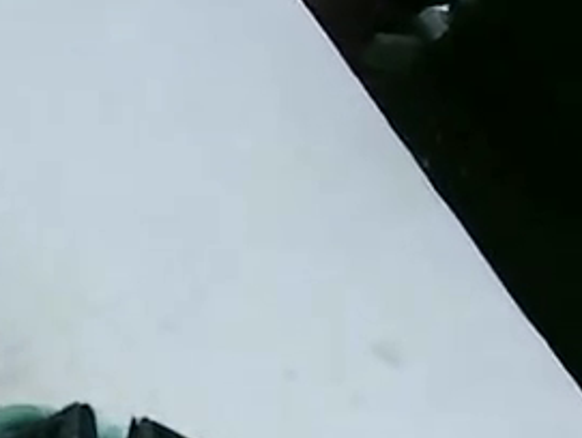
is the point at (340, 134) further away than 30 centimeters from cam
yes
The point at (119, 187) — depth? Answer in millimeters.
383 millimeters
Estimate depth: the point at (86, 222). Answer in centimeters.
36.8 centimeters
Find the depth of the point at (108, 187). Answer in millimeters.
380 millimeters
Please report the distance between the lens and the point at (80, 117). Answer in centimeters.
38.7 centimeters
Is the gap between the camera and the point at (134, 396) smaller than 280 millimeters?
no
